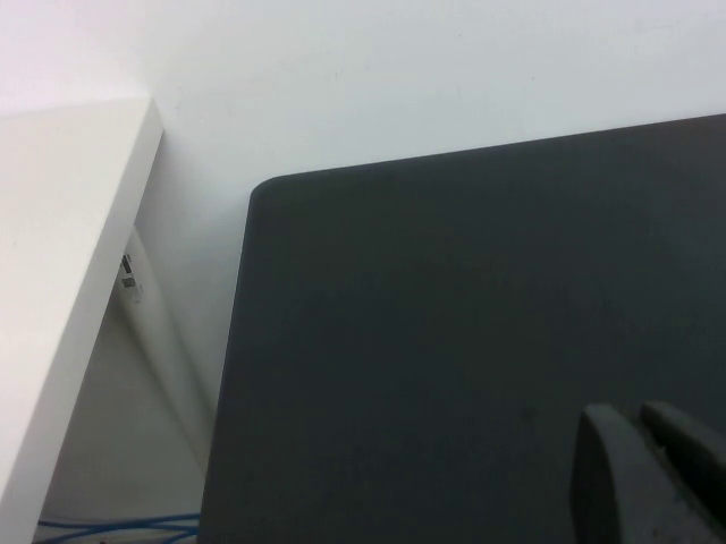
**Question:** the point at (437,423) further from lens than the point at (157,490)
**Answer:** no

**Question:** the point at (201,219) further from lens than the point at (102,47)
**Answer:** yes

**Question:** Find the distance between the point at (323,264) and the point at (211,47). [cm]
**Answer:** The estimated distance from the point at (211,47) to the point at (323,264) is 20.5 cm.

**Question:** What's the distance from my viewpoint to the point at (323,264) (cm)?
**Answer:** Along the camera's viewing axis, the point at (323,264) is 53.7 cm out.

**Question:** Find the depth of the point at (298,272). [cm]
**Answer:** The distance between the lens and the point at (298,272) is 53.1 cm.

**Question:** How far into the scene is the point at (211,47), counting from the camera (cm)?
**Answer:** The depth of the point at (211,47) is 56.9 cm.

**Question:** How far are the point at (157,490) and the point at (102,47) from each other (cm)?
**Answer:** As the crow flies, the point at (157,490) to the point at (102,47) is 52.7 cm.

